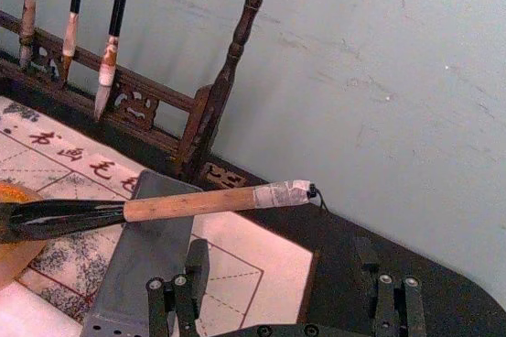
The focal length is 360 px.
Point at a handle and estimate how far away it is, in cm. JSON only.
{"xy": [281, 194], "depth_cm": 20.8}
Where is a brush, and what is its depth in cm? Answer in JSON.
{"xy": [1, 222], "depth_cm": 22.4}
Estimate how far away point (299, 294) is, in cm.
30.9
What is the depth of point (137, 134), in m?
0.338
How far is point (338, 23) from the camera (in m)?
0.371
